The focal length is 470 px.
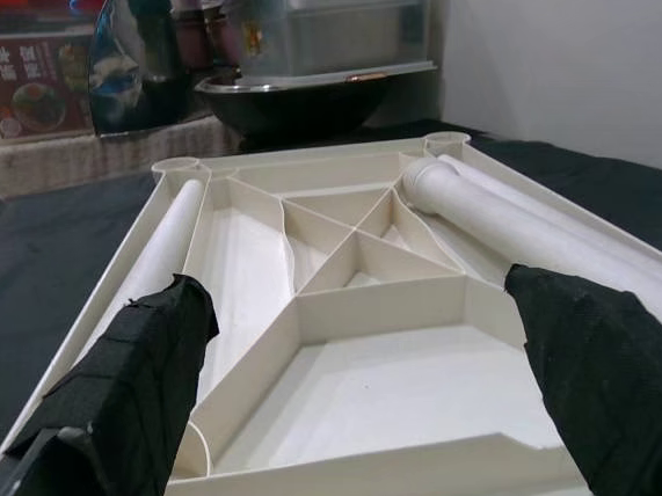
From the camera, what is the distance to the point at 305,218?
352mm

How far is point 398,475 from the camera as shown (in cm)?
15.8

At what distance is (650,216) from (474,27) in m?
0.409

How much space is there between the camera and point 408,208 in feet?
1.195

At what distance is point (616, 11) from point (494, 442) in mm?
534

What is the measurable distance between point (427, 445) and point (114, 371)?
0.388ft

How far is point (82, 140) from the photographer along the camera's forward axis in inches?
35.15

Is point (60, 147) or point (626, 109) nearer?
point (626, 109)

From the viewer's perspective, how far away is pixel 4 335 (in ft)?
0.948

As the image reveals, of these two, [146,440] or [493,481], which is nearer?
[146,440]

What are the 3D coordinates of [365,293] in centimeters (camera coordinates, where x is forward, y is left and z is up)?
(25.0, -1.8, -2.4)

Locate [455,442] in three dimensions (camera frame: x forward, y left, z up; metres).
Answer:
(0.155, -0.041, -0.064)

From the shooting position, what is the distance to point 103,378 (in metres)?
0.065

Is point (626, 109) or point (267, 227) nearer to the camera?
point (267, 227)

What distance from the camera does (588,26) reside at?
21.03 inches

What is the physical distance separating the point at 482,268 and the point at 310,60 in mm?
488

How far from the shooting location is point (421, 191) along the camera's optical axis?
0.358 metres

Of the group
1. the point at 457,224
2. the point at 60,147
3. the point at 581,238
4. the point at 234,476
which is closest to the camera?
the point at 234,476

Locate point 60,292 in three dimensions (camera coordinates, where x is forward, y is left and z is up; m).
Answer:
(0.335, 0.191, -0.032)

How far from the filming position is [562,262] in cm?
25.8

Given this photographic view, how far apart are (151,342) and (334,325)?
0.186 m

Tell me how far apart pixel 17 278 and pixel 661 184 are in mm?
571

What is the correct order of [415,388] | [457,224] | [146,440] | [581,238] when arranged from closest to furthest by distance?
[146,440]
[415,388]
[581,238]
[457,224]
